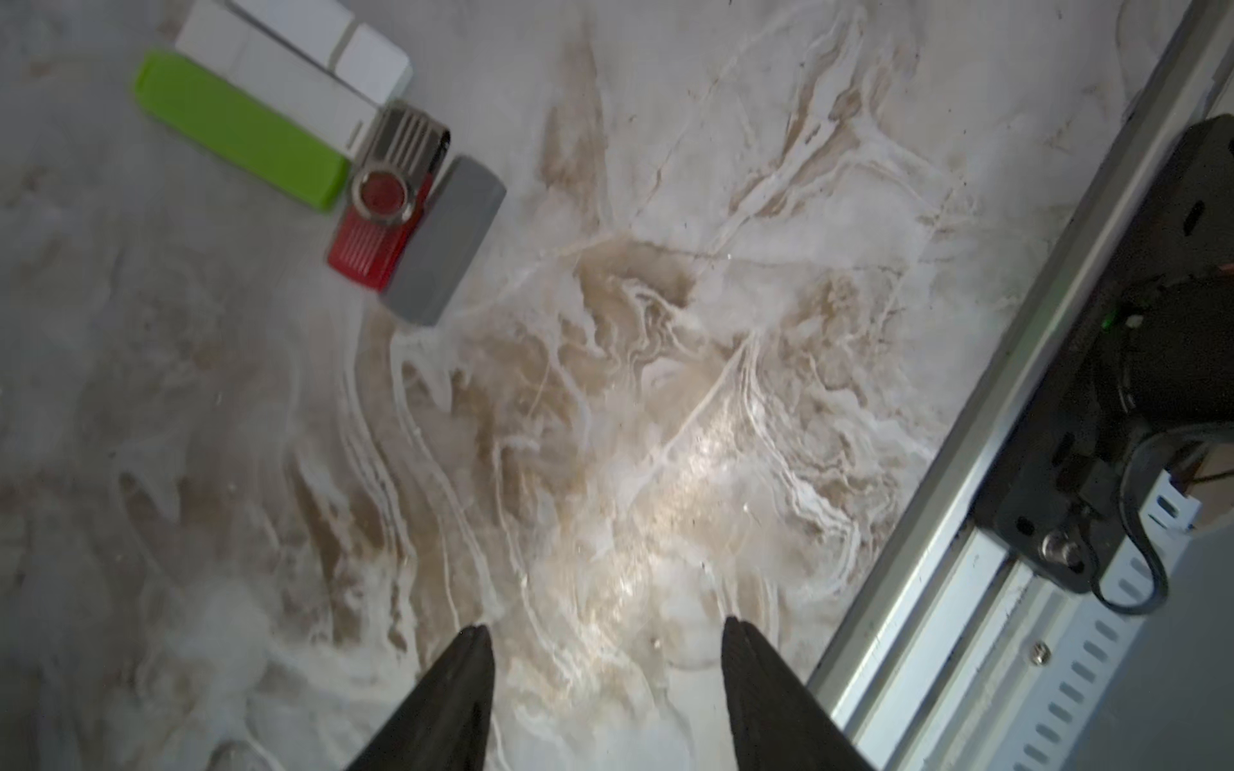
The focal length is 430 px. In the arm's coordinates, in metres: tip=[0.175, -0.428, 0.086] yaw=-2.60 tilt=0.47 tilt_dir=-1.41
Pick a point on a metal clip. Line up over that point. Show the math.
Metal clip: pixel (384, 200)
Going straight down, the gripper lands at: (578, 533)
Gap right in the image: about -0.060 m
Gap up in the image: about 0.105 m
Image right, in the arm's axes = (cos(yaw), sin(yaw)) = (cos(-2.60), sin(-2.60)) = (-0.857, -0.516)
Image up, in the arm's axes = (-sin(yaw), cos(yaw)) = (0.516, -0.857)
Move = gap right * image right + gap up * image up = -0.060 * (-0.857, -0.516) + 0.105 * (0.516, -0.857) = (0.106, -0.059) m
Goal = tip + move = (0.175, -0.428) + (0.106, -0.059) = (0.281, -0.487) m
Length of the move = sqrt(0.106^2 + (-0.059)^2) = 0.121 m
Lined up already (within 0.02 m)? 0.121 >= 0.02, so no
